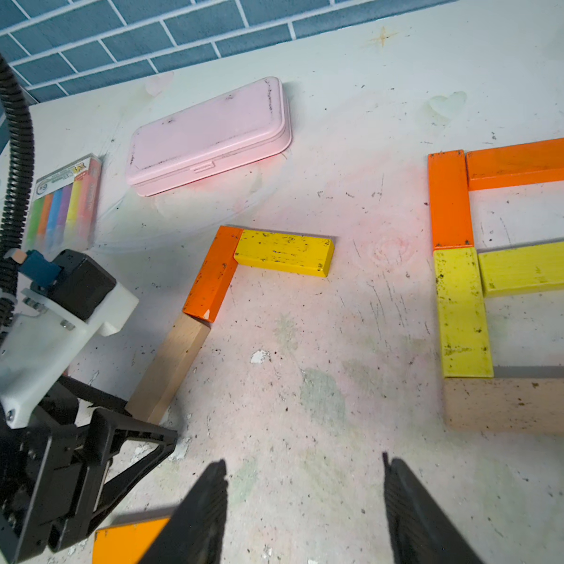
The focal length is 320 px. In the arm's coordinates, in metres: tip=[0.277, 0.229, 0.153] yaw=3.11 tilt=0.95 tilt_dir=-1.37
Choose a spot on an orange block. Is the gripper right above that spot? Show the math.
Orange block: pixel (216, 273)
Spot straight below the gripper: (363, 466)
Offset right in the picture ≈ -0.122 m
Offset up in the picture ≈ 0.148 m
Picture right, in the arm's axes = (cos(yaw), sin(yaw)) = (cos(3.11), sin(3.11)) = (-1.000, 0.032)
Picture up, in the arm's axes = (-sin(yaw), cos(yaw)) = (-0.032, -1.000)
Move = offset right * picture right + offset up * picture up = -0.122 * (-1.000, 0.032) + 0.148 * (-0.032, -1.000) = (0.117, -0.152) m
New position = tip + move = (0.277, 0.229) + (0.117, -0.152) = (0.394, 0.077) m
Distance to move = sqrt(0.117^2 + (-0.152)^2) = 0.192 m
Lined up (within 0.02 m)? 0.192 >= 0.02, so no
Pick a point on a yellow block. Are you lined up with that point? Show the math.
Yellow block: pixel (284, 254)
Spot straight below the gripper: (363, 466)
Offset right in the picture ≈ -0.054 m
Offset up in the picture ≈ 0.155 m
Picture right, in the arm's axes = (cos(yaw), sin(yaw)) = (cos(3.11), sin(3.11)) = (-1.000, 0.032)
Picture up, in the arm's axes = (-sin(yaw), cos(yaw)) = (-0.032, -1.000)
Move = offset right * picture right + offset up * picture up = -0.054 * (-1.000, 0.032) + 0.155 * (-0.032, -1.000) = (0.049, -0.157) m
New position = tip + move = (0.277, 0.229) + (0.049, -0.157) = (0.326, 0.072) m
Distance to move = sqrt(0.049^2 + (-0.157)^2) = 0.164 m
Lined up (within 0.02 m)? 0.164 >= 0.02, so no
